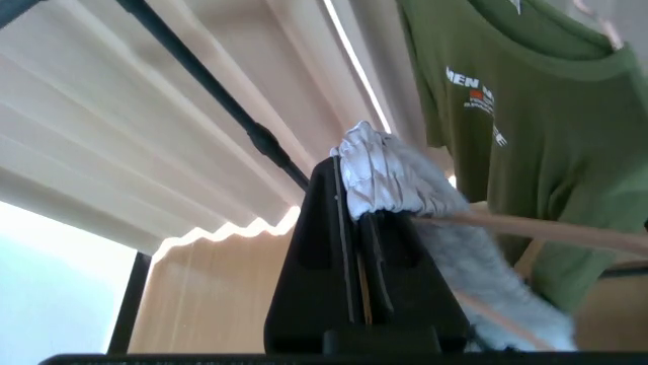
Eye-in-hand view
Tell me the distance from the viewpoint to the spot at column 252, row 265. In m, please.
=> 1.493 m
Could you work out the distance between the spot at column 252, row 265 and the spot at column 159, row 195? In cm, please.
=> 52.0 cm
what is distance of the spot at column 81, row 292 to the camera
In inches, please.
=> 56.7 in
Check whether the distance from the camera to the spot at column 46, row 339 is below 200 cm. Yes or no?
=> Yes
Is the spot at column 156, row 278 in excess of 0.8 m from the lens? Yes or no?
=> Yes
